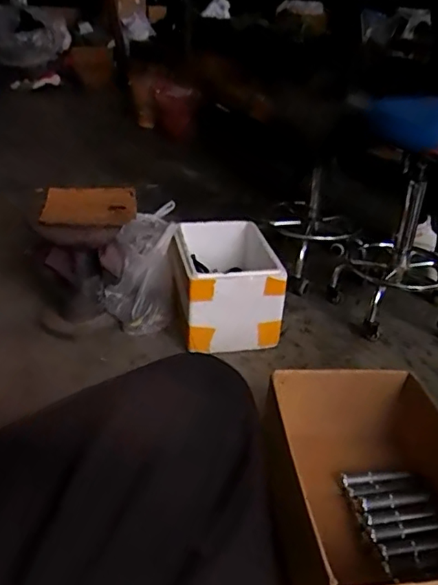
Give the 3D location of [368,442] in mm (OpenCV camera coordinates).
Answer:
(274, 274, 1001)

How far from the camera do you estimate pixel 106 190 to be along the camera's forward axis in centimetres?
137.6

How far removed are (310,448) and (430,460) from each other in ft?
0.676

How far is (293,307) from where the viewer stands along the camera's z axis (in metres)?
1.571

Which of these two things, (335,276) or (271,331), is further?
(335,276)

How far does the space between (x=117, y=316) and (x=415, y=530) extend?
0.830m

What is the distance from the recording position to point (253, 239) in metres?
1.417

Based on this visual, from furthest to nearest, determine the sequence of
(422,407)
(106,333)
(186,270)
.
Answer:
(106,333)
(186,270)
(422,407)

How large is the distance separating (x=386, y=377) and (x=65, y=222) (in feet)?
2.555

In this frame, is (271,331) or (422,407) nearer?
(422,407)

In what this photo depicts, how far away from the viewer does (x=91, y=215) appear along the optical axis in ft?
4.234

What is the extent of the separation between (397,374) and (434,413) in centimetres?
10.2

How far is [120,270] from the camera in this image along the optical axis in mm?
1324

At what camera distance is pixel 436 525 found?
0.868m

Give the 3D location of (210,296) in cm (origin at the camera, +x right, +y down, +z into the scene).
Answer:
(-2.0, 0.8, 124.0)

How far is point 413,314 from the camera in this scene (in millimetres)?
1536

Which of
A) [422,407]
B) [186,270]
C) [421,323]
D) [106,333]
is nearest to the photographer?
[422,407]

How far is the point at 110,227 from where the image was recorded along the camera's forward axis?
123.1 cm

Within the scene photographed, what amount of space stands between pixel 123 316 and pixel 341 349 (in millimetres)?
566

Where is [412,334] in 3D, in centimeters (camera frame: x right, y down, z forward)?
(52.7, 11.3, 148.3)

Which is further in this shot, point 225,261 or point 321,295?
point 321,295

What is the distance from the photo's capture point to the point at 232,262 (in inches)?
56.87

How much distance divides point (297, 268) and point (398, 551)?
873 mm
